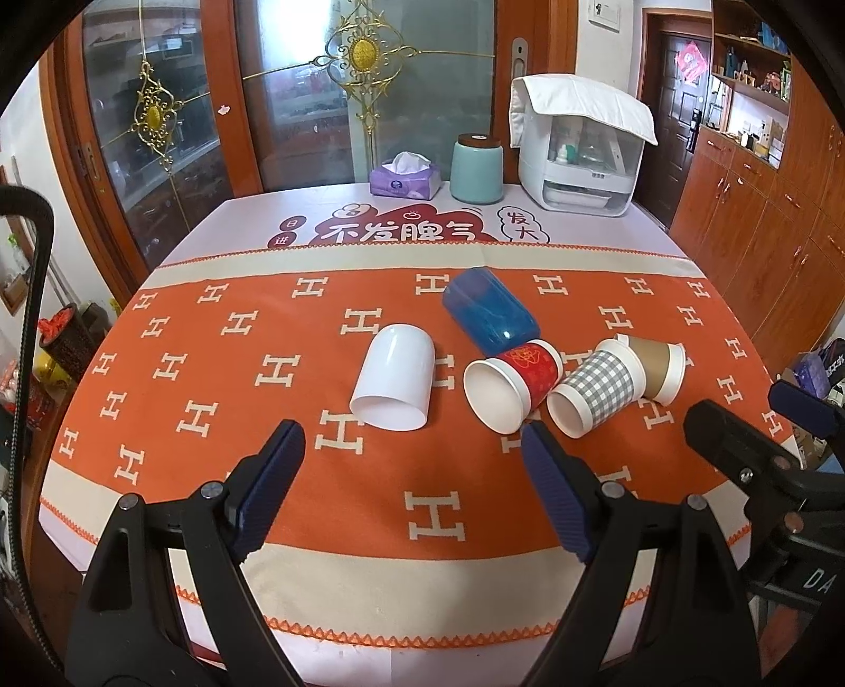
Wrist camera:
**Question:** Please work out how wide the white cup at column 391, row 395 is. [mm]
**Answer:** about 66 mm

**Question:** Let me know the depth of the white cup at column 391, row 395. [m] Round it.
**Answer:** about 0.27 m

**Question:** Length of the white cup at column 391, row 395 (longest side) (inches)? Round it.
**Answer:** about 4 in

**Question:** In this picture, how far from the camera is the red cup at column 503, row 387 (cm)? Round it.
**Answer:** about 28 cm

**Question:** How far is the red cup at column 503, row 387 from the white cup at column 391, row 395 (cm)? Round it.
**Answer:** about 10 cm

